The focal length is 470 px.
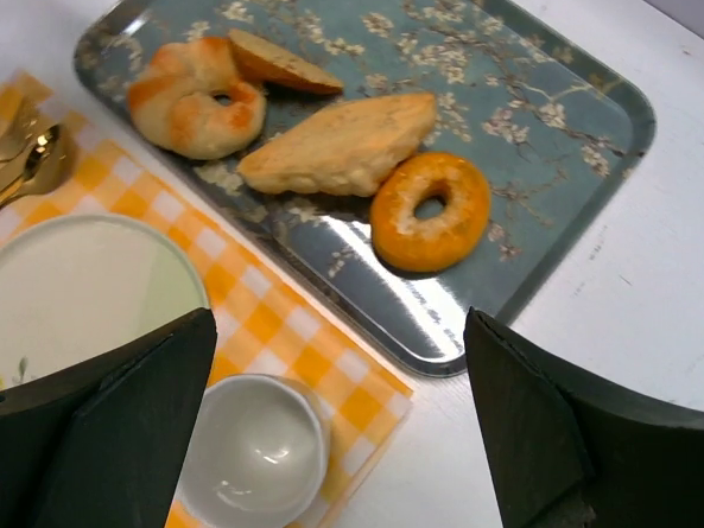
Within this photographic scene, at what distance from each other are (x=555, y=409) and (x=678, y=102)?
435 millimetres

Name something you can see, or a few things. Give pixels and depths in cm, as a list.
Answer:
- bagel [431,209]: 38.2 cm

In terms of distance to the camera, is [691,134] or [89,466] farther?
[691,134]

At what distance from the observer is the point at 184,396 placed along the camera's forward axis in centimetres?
12.0

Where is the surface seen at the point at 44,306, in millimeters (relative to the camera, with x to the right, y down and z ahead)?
(-245, 34, 369)

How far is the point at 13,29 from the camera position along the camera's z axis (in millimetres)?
443

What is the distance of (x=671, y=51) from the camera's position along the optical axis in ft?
1.357

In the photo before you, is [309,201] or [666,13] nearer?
[309,201]

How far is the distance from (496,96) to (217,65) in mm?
240

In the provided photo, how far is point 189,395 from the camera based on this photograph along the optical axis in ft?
0.404

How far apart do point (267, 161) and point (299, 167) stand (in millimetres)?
30

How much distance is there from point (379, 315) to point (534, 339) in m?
0.123

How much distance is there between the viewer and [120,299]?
369 mm

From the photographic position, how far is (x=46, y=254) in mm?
380

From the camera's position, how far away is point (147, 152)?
1.324ft

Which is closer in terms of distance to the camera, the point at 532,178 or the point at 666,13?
the point at 532,178

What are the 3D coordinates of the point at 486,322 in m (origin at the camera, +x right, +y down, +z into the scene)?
(0.039, 0.017, 0.134)

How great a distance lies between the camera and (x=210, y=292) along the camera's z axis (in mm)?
371
